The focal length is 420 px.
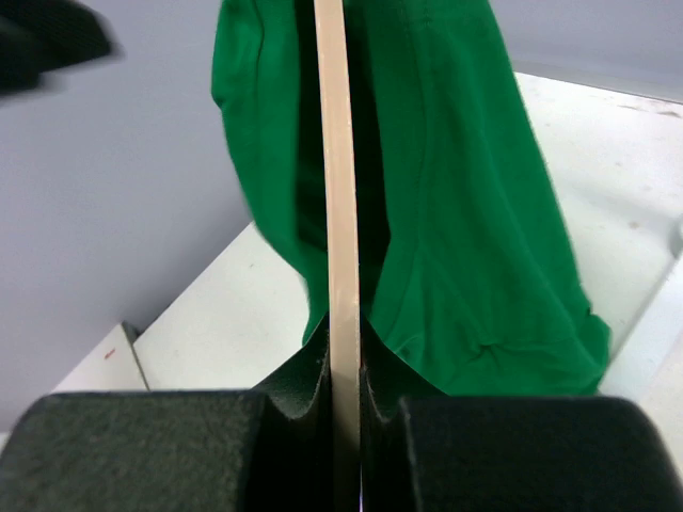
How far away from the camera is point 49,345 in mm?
651

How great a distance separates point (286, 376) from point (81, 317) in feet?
2.309

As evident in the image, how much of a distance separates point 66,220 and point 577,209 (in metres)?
0.656

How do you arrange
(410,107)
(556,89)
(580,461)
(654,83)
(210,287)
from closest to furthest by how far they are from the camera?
(580,461)
(410,107)
(654,83)
(556,89)
(210,287)

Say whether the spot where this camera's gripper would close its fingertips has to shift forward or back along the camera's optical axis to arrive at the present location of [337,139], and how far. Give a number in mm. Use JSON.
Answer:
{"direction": "back", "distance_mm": 53}

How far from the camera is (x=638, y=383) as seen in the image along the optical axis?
327 mm

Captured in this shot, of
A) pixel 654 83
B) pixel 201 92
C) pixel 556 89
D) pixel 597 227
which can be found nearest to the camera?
pixel 597 227

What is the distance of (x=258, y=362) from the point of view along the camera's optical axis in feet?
1.770

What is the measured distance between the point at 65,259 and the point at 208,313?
218 mm

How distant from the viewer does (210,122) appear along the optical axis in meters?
0.633

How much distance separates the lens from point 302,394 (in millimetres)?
82

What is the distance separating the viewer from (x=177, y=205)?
66.4cm

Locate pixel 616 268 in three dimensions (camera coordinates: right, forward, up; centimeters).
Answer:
(25.6, 40.0, -0.5)

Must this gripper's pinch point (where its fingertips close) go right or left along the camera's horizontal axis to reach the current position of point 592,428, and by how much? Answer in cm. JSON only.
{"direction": "right", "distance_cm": 2.1}

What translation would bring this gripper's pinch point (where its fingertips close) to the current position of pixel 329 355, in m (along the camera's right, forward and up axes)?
(-0.004, -0.046, -0.005)

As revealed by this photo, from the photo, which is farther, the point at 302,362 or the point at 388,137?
the point at 388,137

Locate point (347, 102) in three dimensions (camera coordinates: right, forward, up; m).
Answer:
(-0.001, 0.096, 0.037)

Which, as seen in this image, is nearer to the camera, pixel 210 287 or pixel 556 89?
pixel 556 89

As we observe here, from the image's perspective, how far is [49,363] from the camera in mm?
665

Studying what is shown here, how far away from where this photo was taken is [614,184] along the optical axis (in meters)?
0.444

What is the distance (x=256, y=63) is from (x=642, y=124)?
49.6cm

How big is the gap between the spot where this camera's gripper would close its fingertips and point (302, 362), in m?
0.049

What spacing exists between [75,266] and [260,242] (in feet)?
0.899

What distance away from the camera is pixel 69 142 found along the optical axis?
0.539 metres

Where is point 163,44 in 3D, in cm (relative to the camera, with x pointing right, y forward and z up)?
(-24.6, 54.9, 28.9)

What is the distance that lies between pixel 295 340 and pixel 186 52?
0.418 m

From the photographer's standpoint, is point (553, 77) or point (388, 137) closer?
point (388, 137)
